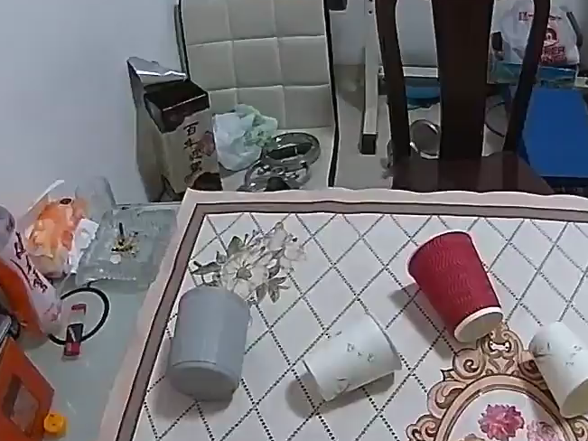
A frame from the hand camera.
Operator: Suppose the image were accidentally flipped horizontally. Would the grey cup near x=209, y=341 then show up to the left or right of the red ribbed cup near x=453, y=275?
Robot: Right
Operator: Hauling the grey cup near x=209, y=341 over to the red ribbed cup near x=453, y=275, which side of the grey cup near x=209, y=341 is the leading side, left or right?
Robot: Right
